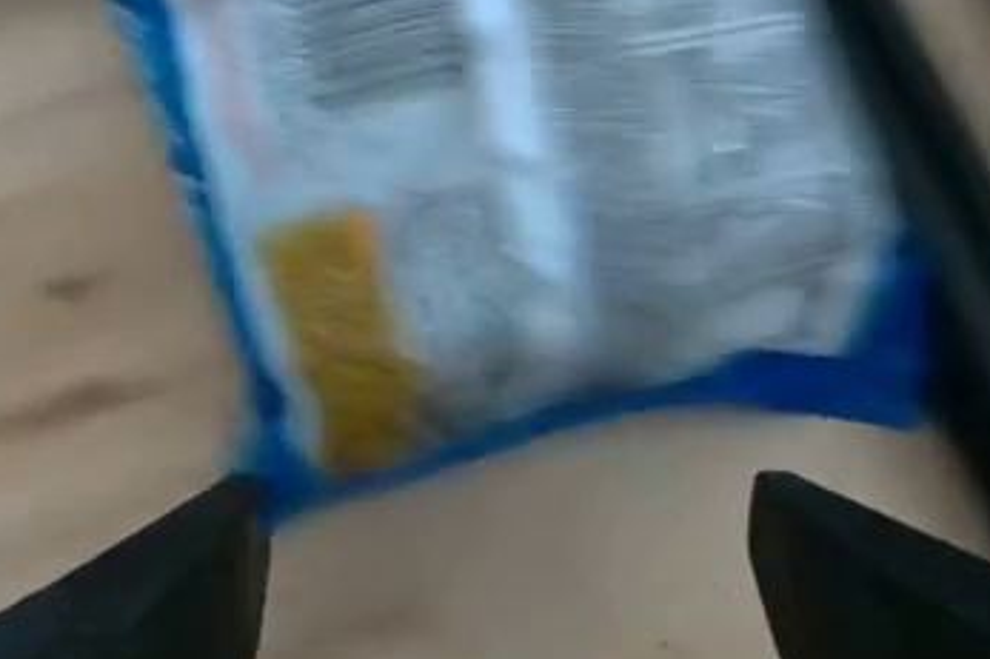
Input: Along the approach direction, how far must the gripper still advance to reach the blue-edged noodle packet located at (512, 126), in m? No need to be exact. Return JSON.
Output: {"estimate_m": 0.03}
